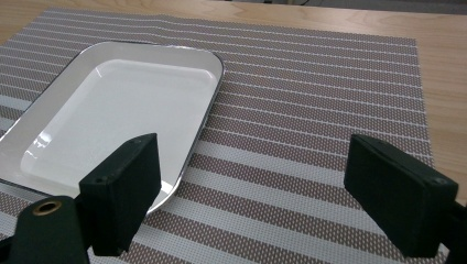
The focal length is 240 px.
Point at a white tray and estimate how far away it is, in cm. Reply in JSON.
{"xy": [133, 89], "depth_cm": 22.1}
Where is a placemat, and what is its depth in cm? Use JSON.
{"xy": [319, 85], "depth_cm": 20.1}
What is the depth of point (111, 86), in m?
0.227
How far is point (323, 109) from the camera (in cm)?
18.7
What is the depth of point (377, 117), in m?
0.178
